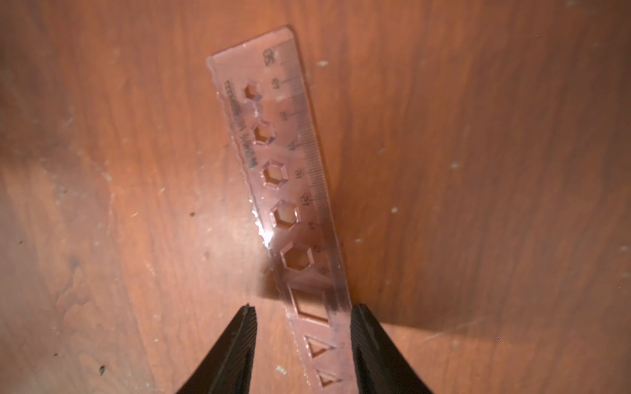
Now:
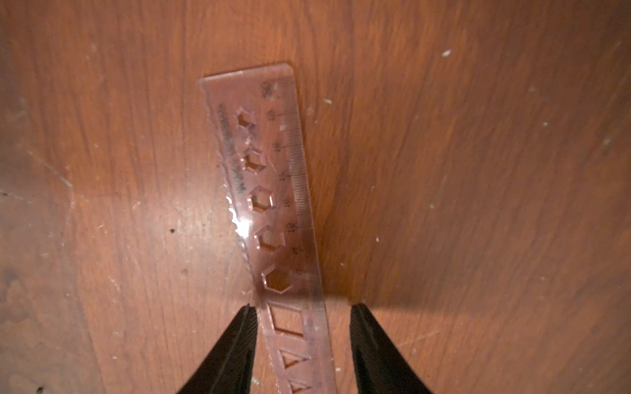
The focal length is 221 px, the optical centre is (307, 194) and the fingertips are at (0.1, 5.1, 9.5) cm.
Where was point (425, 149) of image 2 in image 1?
[438, 99]
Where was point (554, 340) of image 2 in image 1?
out of view
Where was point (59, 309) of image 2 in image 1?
[110, 293]
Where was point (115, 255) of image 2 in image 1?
[148, 241]
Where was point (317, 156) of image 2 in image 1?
[319, 123]
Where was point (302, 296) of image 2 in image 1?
[323, 276]
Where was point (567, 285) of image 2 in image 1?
out of view
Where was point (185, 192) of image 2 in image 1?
[199, 176]
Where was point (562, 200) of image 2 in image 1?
out of view
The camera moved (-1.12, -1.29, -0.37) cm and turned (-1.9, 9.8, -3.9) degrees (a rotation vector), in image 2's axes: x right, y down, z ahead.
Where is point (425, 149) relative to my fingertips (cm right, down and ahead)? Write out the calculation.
Same point in image 1: (438, 99)
Lens distortion: small
With the camera's turn undone = (438, 99) rotated by (1.9, -9.8, 3.9) degrees = (398, 106)
Disparity in y = 106 - 149 = -43 px
Pixels from centre = 106 - 194 = -88 px
Depth = (focal length · move down - pixels from centre · move ahead) / disparity = (221 · (-1.29) - (-88) · (-0.37)) / (-43) = (-285.09 - 32.56) / (-43) = -317.65 / (-43) = 7.4 cm
Right of the camera = (x - centre x) · depth / focal length = (425 - 307) · 7.4 / 221 = 4.0 cm
Down from the camera = (y - centre y) · depth / focal length = (149 - 194) · 7.4 / 221 = -1.5 cm
From the fingertips = (right, down, depth) - fingertips = (4.0, -1.5, 7.4) - (0.1, 5.1, 9.5) = (3.9, -6.6, -2.1) cm
Between the fingers? no
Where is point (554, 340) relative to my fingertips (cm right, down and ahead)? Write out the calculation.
Same point in image 1: out of view, so can't triangulate
Estimated depth ≈ 10.7 cm
Right of the camera ≈ 12.0 cm
Down from the camera ≈ 6.6 cm
From the fingertips = (right, down, depth) - fingertips = (12.0, 6.6, 10.7) - (0.1, 5.1, 9.5) = (11.9, 1.5, 1.2) cm
Between the fingers? no
